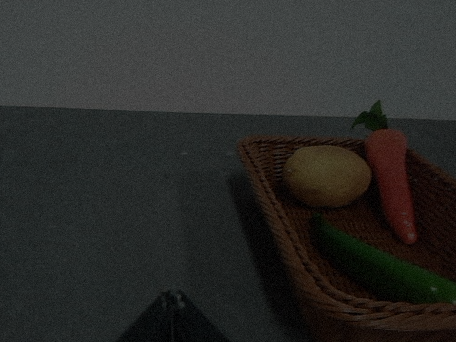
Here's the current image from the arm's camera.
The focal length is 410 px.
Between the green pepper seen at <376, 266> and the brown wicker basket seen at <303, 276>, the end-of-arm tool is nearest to the brown wicker basket.
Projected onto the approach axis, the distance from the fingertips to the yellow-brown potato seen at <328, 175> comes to ten inches.
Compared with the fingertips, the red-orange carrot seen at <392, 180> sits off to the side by eight inches to the right.
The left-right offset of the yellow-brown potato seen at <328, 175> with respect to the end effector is six inches to the right.
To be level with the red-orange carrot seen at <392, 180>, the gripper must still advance eleven inches.
